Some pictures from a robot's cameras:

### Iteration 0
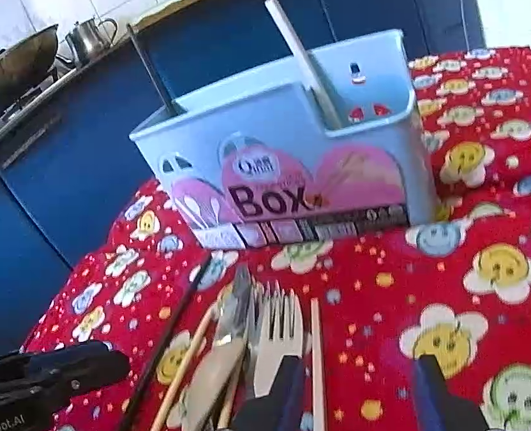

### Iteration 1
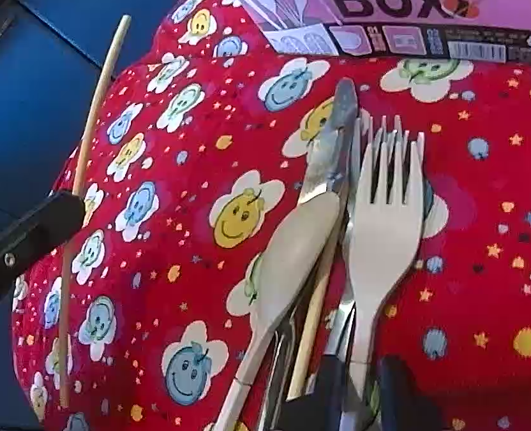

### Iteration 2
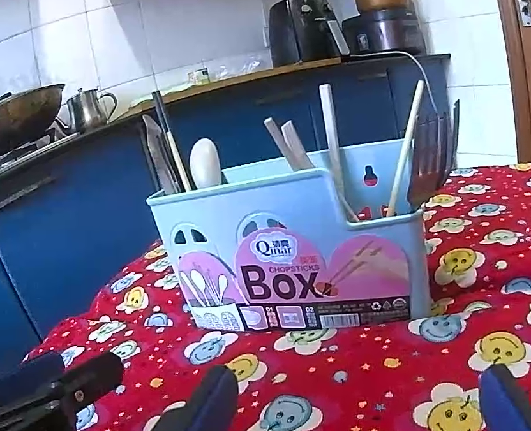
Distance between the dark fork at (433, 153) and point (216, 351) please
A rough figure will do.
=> about 19 cm
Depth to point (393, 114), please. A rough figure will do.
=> about 127 cm
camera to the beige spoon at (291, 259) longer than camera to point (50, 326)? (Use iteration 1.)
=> no
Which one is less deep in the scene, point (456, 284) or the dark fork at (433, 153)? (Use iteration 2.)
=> the dark fork at (433, 153)
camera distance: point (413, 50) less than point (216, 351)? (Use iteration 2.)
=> no
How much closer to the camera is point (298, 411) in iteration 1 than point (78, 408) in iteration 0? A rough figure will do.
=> 15 cm
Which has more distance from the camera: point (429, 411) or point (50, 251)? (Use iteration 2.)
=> point (50, 251)
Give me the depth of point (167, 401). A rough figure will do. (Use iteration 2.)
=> about 23 cm
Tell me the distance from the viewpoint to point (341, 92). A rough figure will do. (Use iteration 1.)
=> about 17 cm
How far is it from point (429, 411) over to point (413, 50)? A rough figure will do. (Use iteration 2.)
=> about 150 cm
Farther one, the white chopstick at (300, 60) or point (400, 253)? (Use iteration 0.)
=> the white chopstick at (300, 60)
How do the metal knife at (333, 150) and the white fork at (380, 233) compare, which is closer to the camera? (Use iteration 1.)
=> the white fork
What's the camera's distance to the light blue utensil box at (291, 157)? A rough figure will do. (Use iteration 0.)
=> about 22 cm
